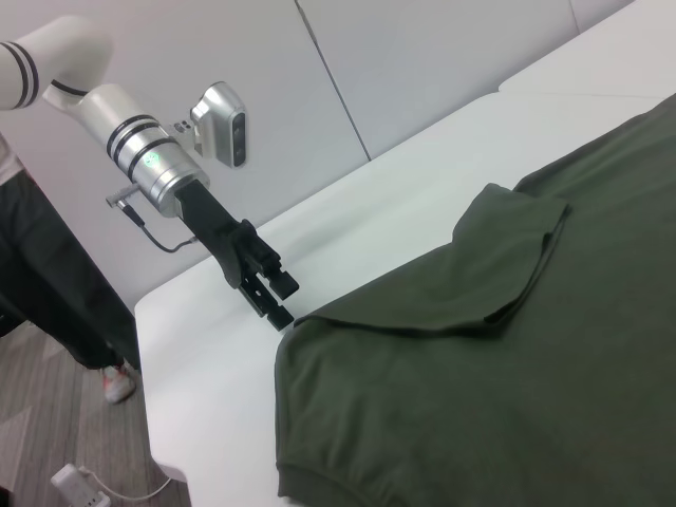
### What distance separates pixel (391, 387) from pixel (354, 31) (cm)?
60.6 centimetres

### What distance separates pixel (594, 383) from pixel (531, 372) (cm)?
4.0 centimetres

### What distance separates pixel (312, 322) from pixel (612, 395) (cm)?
27.8 centimetres

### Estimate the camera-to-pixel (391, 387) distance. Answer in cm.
44.5 centimetres from the camera.

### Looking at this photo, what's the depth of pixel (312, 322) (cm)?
It's 56.9 centimetres away.

